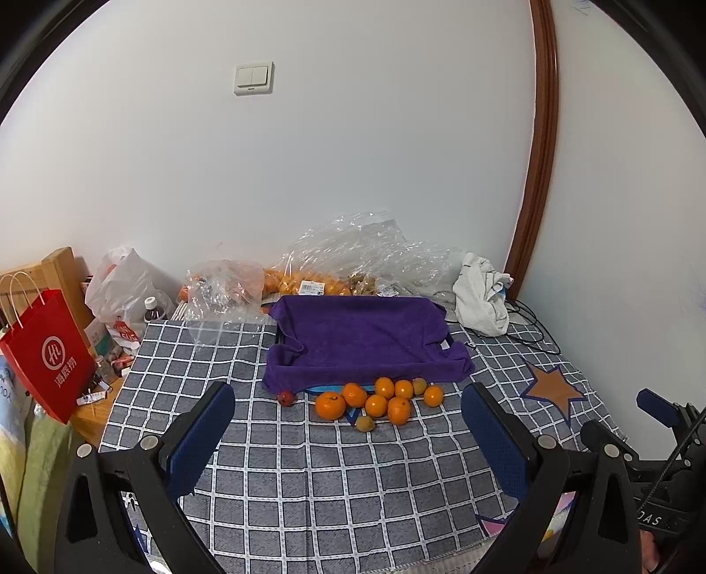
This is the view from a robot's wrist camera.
(1) how about the purple towel-lined tray at <366, 340>, is it farther than 0.94 m from the camera
Solution: No
(2) Tell me how far into the scene the point at <381, 303> sits, measured from the camera. (Unit: metres) No need to be exact. Number only.
Solution: 0.59
(3) please estimate depth for the point at <343, 220>
(Unit: metres) No need to be exact. Number only.
Solution: 0.64
(4) Depth-wise, the point at <433, 420> or the point at <451, 111>: which comes first?
Solution: point at <433, 420>
(5) Checking: how far is the point at <354, 203> from my camera right now in metres? No need to be exact. Number only.
Solution: 0.64
(6) ok so the point at <399, 206> and the point at <306, 522>, which one is further away from the camera in this shot
Solution: point at <399, 206>
(7) How far is the point at <451, 111> from the point at <381, 303> in metres? No need to be exact. Number only.
Solution: 0.53
